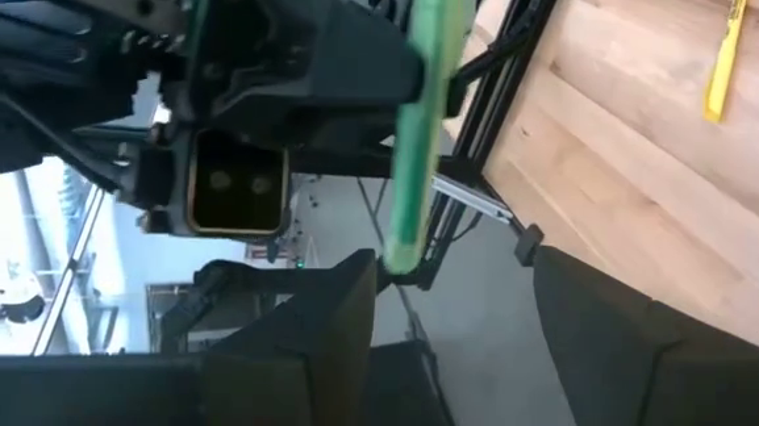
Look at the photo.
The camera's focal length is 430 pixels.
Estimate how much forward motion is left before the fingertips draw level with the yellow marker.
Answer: The forward offset of the yellow marker from the gripper's fingertips along the gripper's pointing direction is 29.1 centimetres.
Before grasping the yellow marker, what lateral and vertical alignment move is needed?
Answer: In the plane perpendicular to the gripper's axis, the tool must move to align with the yellow marker by 25.8 centimetres to the right and 1.9 centimetres up.
